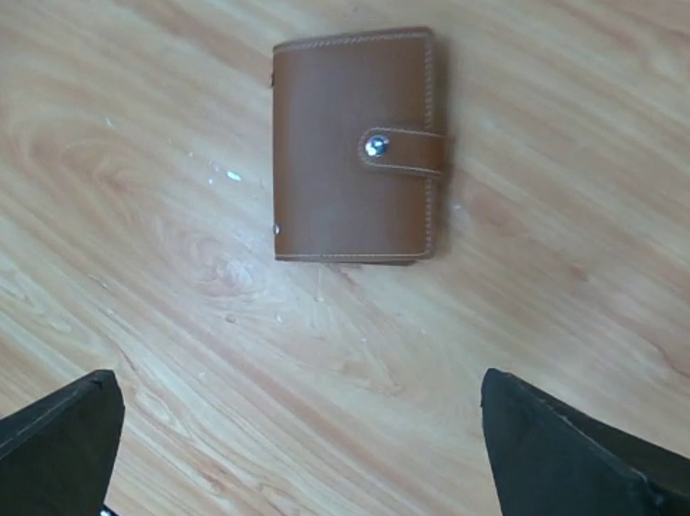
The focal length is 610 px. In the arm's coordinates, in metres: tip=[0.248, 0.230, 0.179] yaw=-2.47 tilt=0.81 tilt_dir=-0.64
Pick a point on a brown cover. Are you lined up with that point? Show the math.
Brown cover: pixel (354, 80)
Where the gripper would land if lowered vertically: (381, 313)
Offset right in the picture ≈ -0.008 m
Offset up in the picture ≈ 0.110 m
Picture right, in the arm's axes = (cos(yaw), sin(yaw)) = (cos(-2.47), sin(-2.47)) = (-0.783, -0.622)
Picture up, in the arm's axes = (-sin(yaw), cos(yaw)) = (0.622, -0.783)
Move = offset right · picture right + offset up · picture up = -0.008 · (-0.783, -0.622) + 0.110 · (0.622, -0.783) = (0.075, -0.081) m
New position = tip + move = (0.248, 0.230) + (0.075, -0.081) = (0.323, 0.149) m
Distance to move = √(0.075² + (-0.081)²) = 0.110 m
Lined up (within 0.02 m)? 0.110 ≥ 0.02, so no
